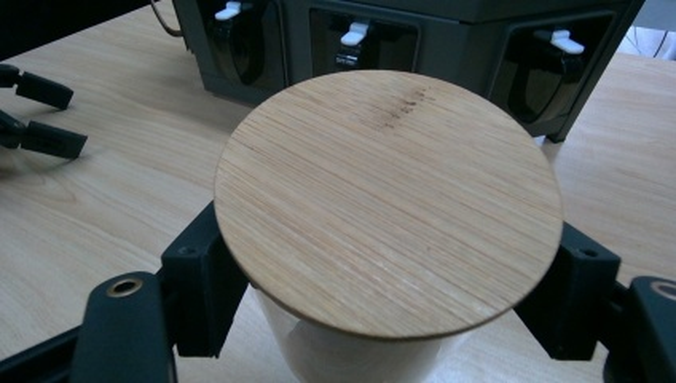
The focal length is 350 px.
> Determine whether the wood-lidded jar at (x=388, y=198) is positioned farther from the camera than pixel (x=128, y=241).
no
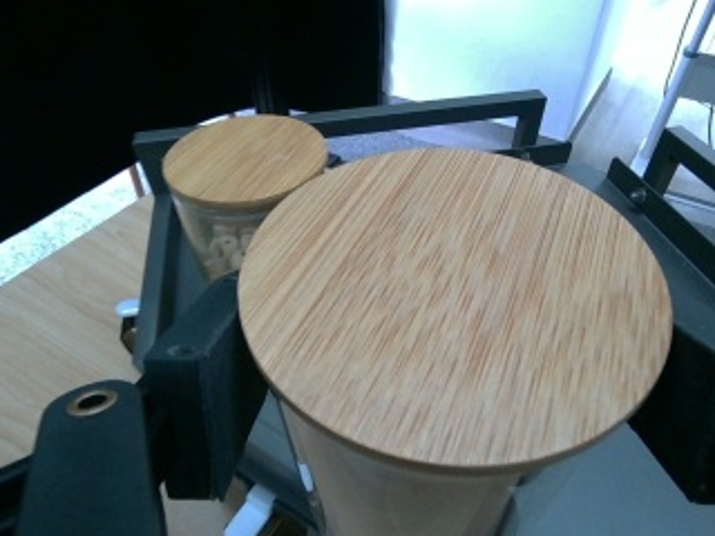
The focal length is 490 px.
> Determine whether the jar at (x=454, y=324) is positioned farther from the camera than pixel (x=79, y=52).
no
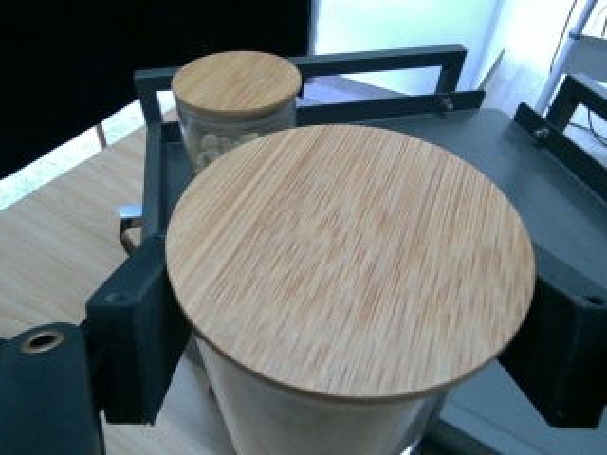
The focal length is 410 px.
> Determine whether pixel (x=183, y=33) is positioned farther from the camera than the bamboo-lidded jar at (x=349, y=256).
yes
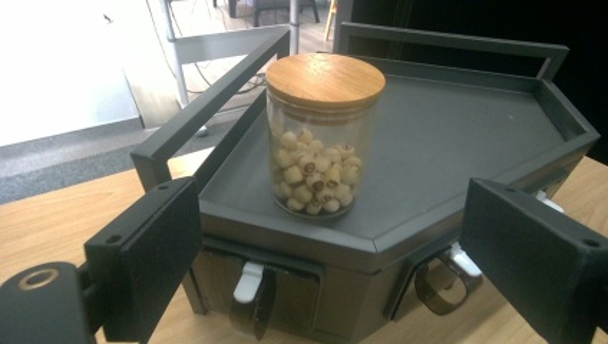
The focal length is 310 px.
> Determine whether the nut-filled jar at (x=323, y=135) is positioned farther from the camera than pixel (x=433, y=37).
no
